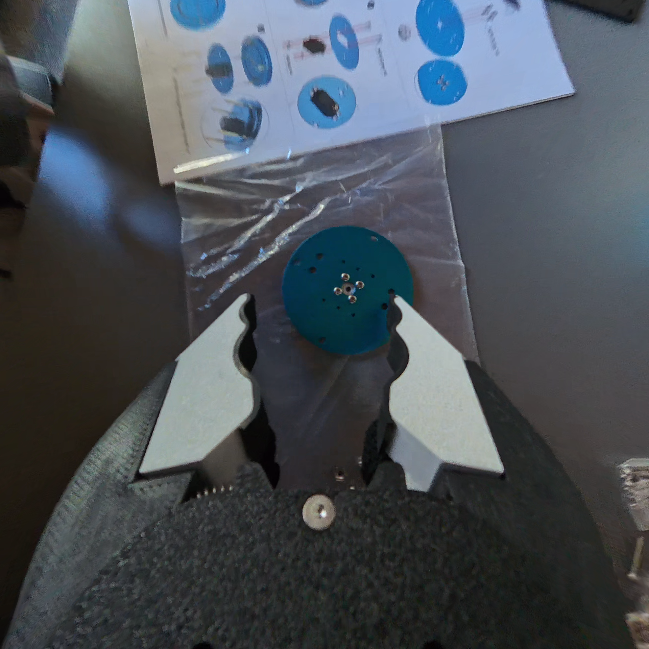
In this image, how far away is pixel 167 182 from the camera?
18.3 cm

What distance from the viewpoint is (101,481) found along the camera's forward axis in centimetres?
5.8

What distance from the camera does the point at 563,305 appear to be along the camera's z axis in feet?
0.56

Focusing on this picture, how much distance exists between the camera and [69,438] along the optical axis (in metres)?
0.16

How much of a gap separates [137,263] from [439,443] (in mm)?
198

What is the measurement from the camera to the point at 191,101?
18.9cm

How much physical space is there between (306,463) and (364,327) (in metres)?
0.09

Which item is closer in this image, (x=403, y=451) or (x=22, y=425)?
(x=403, y=451)

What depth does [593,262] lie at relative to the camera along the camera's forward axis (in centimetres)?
17.2

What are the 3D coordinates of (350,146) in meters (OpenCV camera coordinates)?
(0.017, -0.120, 0.184)

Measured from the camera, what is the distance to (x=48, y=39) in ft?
0.64

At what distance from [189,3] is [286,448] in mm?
316

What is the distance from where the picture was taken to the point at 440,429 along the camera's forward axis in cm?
6.8

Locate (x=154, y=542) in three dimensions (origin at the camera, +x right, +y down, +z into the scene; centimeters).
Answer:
(-2.9, 3.7, 4.6)

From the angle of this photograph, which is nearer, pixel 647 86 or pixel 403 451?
pixel 403 451

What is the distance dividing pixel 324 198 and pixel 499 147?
12.2 centimetres

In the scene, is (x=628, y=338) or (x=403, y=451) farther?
(x=628, y=338)

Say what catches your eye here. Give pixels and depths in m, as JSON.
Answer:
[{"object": "blue disc", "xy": [345, 289], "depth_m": 0.167}]
